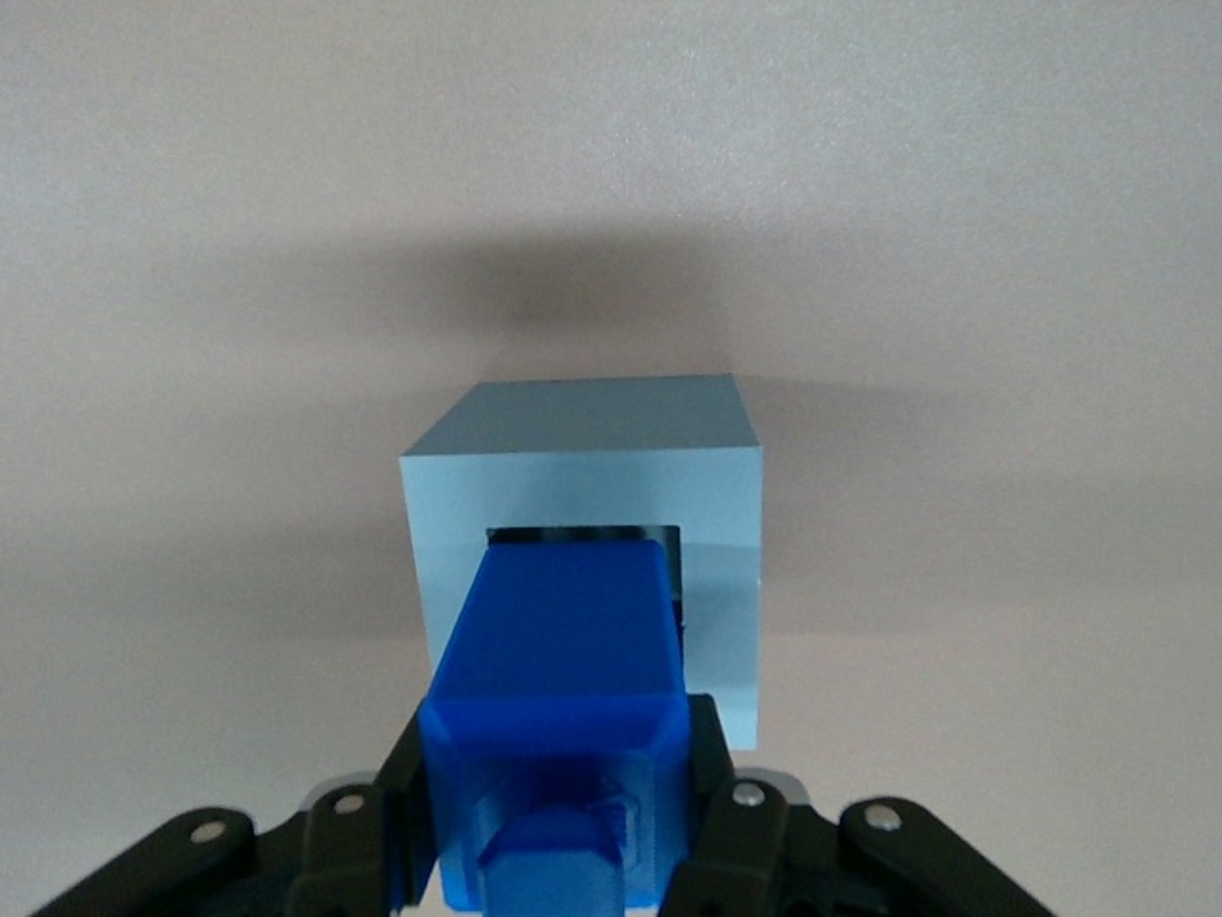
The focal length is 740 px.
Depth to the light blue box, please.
17.9 centimeters
